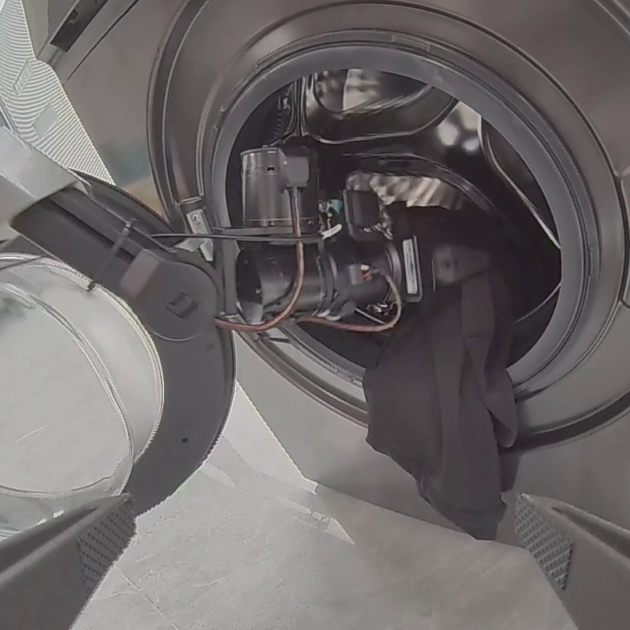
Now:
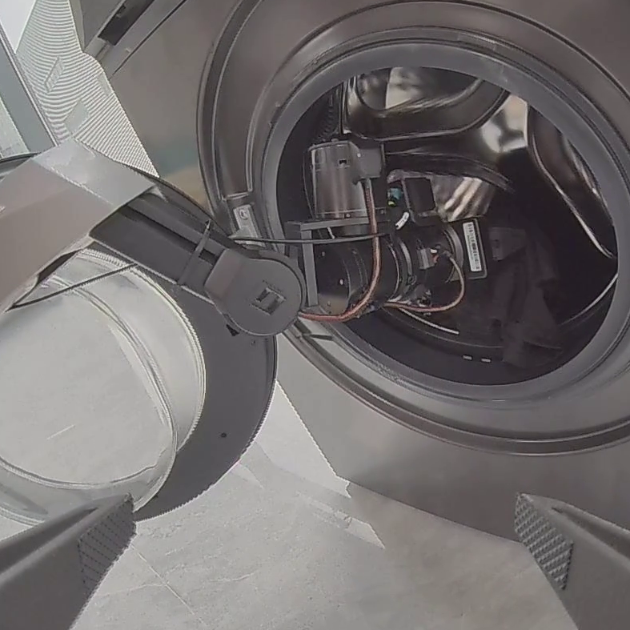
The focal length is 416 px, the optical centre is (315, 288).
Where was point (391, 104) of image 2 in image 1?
[348, 105]
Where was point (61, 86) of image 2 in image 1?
[27, 89]
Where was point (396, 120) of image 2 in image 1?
[354, 121]
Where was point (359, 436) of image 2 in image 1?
[328, 437]
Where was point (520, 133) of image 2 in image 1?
[475, 133]
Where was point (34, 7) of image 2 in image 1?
[1, 11]
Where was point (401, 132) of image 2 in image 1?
[360, 133]
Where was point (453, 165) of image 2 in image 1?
[413, 166]
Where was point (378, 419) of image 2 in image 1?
[338, 420]
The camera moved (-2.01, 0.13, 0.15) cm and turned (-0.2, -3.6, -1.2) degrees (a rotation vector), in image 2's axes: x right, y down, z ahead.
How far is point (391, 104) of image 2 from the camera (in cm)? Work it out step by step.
Match in image 1: (348, 105)
Lens distortion: too large to triangulate
Depth ≈ 56.3 cm
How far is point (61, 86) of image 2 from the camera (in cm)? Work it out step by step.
Match in image 1: (27, 89)
Lens distortion: too large to triangulate
Depth ≈ 182.6 cm
